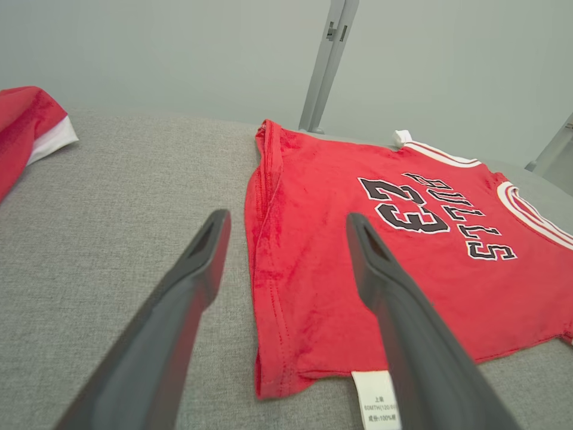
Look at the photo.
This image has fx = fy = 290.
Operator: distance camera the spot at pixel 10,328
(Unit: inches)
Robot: 5.9
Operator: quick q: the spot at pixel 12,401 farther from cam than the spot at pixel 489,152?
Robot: nope
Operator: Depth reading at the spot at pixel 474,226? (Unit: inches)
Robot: 12.8
